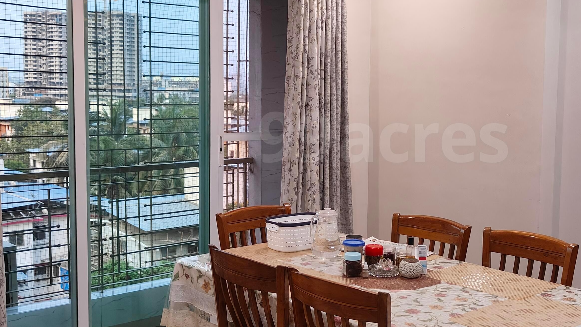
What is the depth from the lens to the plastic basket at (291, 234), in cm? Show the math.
Edge pixels: (265, 231), (315, 231)
True size across the line of sight ≈ 23.2 cm
Size in pixels = 315 − 265 = 50 px
Focal length ≈ 710 px
Distance from the camera = focal length × true size / size in pixels = 710 × 23.2 / 50 = 329.4 cm
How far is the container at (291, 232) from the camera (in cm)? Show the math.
Edge pixels: (265, 231), (315, 231)
True size across the line of sight ≈ 23.3 cm
Size in pixels = 315 − 265 = 50 px
Distance from the camera = focal length × true size / size in pixels = 710 × 23.3 / 50 = 330.9 cm
